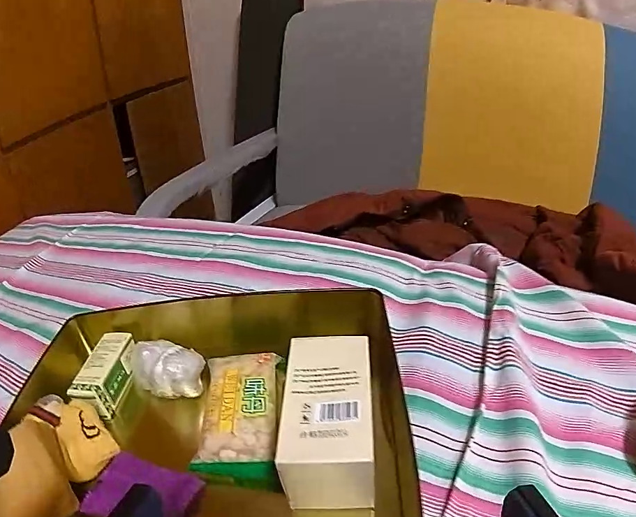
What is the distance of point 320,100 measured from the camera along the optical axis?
1012mm

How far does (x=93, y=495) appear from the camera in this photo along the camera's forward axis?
0.676 ft

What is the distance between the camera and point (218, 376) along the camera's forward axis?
0.298 metres

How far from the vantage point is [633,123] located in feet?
2.266

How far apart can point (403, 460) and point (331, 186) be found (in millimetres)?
903

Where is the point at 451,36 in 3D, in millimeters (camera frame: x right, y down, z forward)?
(279, -509, 834)

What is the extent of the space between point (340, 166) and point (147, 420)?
83.8 centimetres

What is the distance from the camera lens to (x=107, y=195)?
118.3cm

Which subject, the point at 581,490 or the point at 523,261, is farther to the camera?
the point at 523,261

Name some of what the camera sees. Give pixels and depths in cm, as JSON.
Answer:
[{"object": "striped cloth", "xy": [544, 364], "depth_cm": 31.4}]

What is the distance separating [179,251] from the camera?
53.3 cm

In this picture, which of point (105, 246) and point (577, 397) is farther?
point (105, 246)

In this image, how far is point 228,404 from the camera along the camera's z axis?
0.895 ft

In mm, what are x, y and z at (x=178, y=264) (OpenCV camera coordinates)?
(-168, 2, 502)

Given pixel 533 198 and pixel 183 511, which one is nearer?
pixel 183 511

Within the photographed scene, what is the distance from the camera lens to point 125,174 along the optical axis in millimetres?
1242

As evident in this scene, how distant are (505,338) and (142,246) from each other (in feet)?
1.549

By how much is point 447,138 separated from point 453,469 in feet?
2.600
